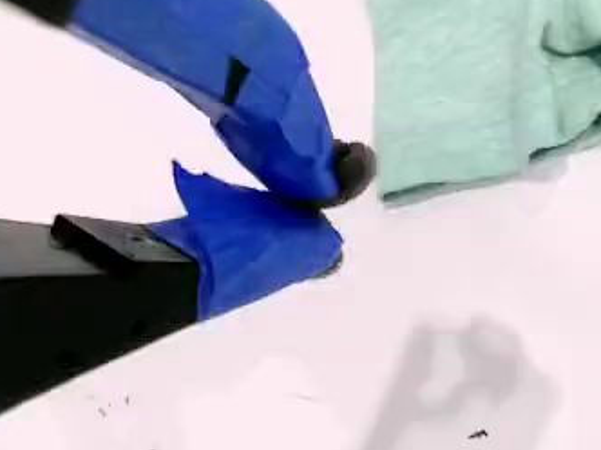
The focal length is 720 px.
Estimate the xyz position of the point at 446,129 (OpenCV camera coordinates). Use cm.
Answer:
(3.7, -2.4, 17.9)

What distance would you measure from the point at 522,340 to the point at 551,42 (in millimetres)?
69

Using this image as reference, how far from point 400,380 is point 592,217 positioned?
61 millimetres

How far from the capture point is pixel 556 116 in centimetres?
16.0

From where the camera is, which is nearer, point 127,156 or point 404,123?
point 404,123

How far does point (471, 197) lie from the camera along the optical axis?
0.17 m

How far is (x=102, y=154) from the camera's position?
0.901 ft

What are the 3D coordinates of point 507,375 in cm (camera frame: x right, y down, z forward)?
(4.7, 3.4, 15.6)

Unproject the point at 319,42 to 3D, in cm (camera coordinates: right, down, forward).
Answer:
(0.6, -5.4, 21.7)

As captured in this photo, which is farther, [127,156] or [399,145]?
[127,156]

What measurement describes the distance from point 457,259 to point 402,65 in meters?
0.05

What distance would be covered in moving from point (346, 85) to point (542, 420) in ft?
0.35

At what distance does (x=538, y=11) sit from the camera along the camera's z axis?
16.8 centimetres

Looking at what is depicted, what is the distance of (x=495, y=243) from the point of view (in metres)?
0.17

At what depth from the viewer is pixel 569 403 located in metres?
0.14

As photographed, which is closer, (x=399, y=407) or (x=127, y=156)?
(x=399, y=407)

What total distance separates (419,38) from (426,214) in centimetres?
4.7

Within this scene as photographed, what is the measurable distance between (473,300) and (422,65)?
6.3cm

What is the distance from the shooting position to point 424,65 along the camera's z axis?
0.19 m

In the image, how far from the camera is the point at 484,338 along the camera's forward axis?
162mm

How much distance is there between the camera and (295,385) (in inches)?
7.79
